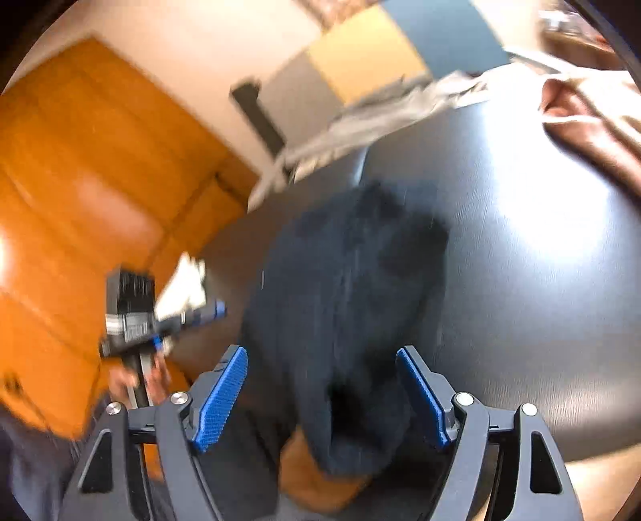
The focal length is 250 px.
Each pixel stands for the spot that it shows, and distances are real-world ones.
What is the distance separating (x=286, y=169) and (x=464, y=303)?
106.3 cm

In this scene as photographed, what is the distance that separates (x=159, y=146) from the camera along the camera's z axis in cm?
103.9

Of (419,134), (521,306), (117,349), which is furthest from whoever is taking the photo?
(419,134)

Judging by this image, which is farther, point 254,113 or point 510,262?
point 254,113

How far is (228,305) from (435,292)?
1.304 feet

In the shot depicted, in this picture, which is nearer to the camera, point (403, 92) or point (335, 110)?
point (403, 92)

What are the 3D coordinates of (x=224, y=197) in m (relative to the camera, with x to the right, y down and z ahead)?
(-0.586, -0.506, 1.360)

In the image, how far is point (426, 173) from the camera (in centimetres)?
29.8

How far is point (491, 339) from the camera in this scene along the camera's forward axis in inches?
5.65

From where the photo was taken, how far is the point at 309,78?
2.657 feet

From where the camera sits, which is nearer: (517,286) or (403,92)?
(517,286)

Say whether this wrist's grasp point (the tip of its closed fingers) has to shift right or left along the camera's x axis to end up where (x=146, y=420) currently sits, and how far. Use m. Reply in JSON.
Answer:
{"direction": "left", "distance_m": 0.061}

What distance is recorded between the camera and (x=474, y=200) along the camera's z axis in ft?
0.717

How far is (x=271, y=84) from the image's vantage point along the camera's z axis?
2.947ft

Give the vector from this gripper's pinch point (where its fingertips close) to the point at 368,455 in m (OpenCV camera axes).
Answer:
(0.035, 0.095, 0.019)

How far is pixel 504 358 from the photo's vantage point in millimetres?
129

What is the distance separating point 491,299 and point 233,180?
159.4 cm

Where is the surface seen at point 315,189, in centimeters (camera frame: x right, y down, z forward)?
(-1.3, -20.0, 51.7)

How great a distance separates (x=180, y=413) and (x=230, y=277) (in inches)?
20.58

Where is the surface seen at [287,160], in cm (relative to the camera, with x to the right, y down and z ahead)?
(-15.2, -54.6, 102.4)

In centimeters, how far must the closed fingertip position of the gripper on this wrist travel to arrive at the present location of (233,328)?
31.7

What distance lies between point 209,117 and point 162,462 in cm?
182.7

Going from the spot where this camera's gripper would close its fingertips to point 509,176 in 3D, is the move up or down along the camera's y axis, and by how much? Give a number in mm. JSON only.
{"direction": "up", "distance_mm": 154}

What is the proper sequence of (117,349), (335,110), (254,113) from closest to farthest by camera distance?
1. (117,349)
2. (335,110)
3. (254,113)

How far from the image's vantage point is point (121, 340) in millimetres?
202

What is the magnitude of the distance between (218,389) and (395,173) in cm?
37.3

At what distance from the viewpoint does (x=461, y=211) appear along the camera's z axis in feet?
0.736
